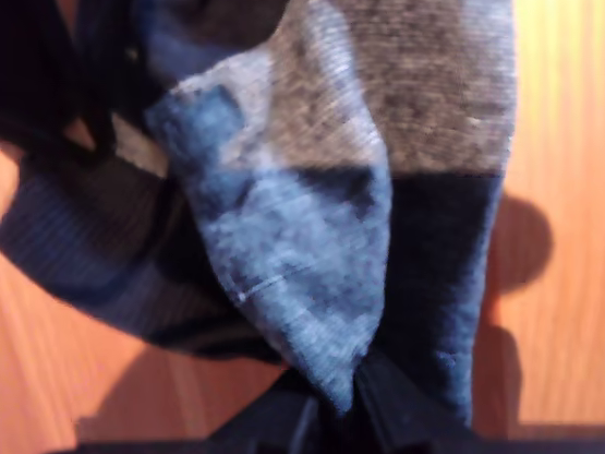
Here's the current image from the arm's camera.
**Tell me the distance from the viewpoint to the point at (539, 3).
a. 0.057 m b. 0.110 m c. 0.213 m**
b

**Give the depth of the point at (60, 21) relative to the camera.
a. 0.026 m b. 0.106 m c. 0.053 m**
b

**Range to the point at (456, 154)?
a. 0.107 m b. 0.054 m**
a

